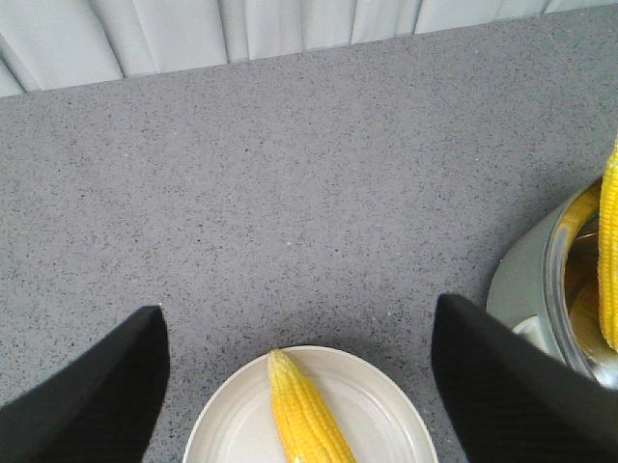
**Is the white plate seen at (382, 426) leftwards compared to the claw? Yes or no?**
no

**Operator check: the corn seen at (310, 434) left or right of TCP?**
right

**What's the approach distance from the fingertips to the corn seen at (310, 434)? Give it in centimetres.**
17.1

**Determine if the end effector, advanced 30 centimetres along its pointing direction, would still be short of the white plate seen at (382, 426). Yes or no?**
no

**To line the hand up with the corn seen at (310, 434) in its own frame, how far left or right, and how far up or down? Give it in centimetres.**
right by 1.2; down by 21.6

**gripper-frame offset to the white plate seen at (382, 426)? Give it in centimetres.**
right by 7.4; down by 23.9; forward by 20.0

